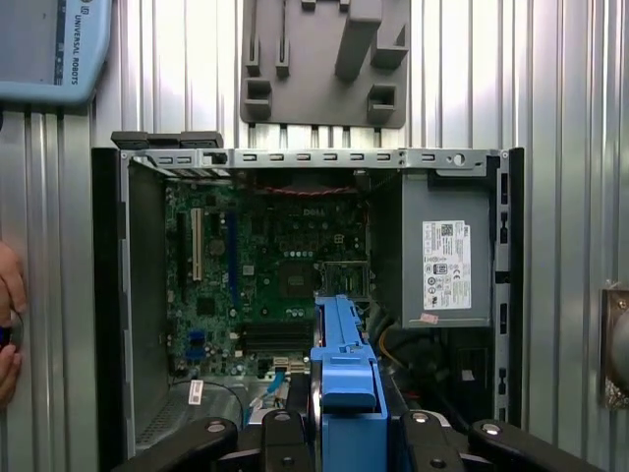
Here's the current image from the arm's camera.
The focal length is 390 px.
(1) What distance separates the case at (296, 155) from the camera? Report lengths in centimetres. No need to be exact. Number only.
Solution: 32
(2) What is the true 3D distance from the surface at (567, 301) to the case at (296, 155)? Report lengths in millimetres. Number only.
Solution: 428
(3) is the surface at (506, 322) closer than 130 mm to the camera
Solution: Nope.
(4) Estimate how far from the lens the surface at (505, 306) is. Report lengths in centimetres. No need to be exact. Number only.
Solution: 33
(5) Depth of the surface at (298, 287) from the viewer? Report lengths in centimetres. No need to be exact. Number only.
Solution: 48
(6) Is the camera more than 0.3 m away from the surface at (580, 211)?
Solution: Yep.
